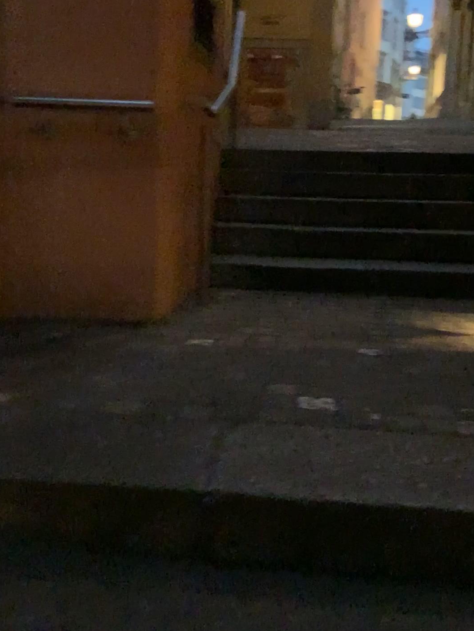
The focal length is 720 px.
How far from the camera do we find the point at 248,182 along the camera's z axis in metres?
4.55

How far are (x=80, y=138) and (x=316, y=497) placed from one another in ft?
5.87

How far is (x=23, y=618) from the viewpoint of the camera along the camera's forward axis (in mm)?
1286

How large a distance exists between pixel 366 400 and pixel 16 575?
3.34 feet

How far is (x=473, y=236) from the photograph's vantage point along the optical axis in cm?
396

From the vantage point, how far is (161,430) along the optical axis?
174cm

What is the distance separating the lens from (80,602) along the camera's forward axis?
4.38 feet

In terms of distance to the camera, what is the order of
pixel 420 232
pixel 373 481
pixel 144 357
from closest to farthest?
pixel 373 481
pixel 144 357
pixel 420 232

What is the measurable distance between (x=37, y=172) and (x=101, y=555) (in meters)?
1.68

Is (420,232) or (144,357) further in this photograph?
(420,232)

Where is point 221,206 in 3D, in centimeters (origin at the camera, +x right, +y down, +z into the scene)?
(-9, -64, 417)

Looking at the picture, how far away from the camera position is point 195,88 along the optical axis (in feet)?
11.1

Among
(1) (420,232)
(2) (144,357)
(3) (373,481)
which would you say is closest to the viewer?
(3) (373,481)

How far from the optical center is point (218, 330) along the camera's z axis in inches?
108

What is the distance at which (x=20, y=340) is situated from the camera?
2524 millimetres

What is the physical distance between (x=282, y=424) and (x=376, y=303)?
164 cm

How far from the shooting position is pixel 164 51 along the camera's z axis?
2.75m

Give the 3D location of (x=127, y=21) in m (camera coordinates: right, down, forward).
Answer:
(-0.40, -1.09, 2.62)

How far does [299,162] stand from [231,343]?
8.69 feet

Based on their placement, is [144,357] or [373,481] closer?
[373,481]

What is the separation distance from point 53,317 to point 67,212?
41cm

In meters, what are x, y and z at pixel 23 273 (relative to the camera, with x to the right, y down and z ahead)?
(-0.83, -0.16, 2.78)
